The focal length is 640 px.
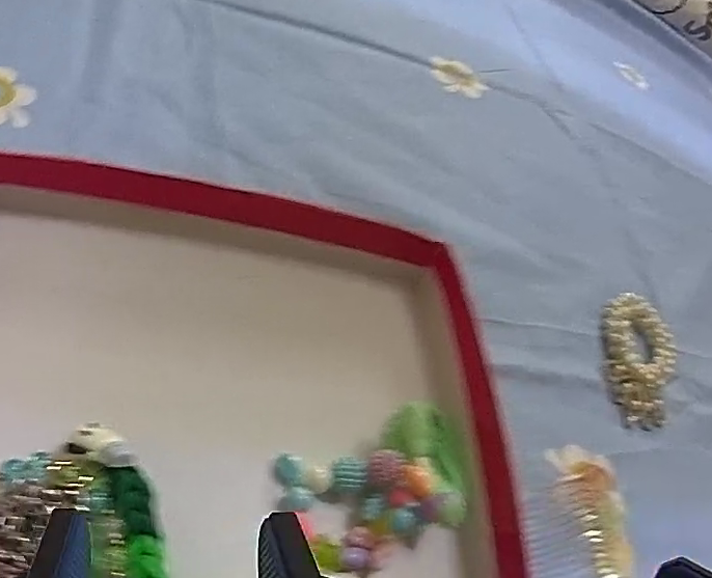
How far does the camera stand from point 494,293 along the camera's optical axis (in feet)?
1.082

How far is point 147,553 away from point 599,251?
0.340 meters

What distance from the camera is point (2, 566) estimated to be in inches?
5.73

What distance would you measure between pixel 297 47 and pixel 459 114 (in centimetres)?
11.5

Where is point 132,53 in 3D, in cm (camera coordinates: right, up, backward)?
(-11.6, 13.4, -32.5)

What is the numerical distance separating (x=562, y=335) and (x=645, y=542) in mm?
116

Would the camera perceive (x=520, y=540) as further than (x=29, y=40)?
No

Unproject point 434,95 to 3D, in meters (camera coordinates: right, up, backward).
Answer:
(0.058, 0.131, -0.425)

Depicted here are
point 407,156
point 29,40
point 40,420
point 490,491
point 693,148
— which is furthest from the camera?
point 693,148

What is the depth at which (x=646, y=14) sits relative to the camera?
86.5cm

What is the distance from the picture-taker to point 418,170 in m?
0.364

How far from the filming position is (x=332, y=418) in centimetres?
24.0

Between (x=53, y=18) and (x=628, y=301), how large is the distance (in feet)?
1.237

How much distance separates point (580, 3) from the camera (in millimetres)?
764

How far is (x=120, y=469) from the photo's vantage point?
178 millimetres

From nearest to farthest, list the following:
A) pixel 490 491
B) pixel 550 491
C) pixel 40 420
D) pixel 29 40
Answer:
pixel 40 420 → pixel 490 491 → pixel 550 491 → pixel 29 40

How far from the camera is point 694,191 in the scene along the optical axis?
1.837 ft

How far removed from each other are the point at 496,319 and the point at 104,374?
194mm

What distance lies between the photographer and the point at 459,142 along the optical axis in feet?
1.316

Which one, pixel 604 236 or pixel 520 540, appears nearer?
pixel 520 540

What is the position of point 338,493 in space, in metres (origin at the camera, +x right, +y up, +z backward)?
(-0.004, -0.072, -0.220)

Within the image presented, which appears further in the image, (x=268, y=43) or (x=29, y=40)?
(x=268, y=43)

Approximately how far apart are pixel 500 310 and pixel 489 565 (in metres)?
0.140
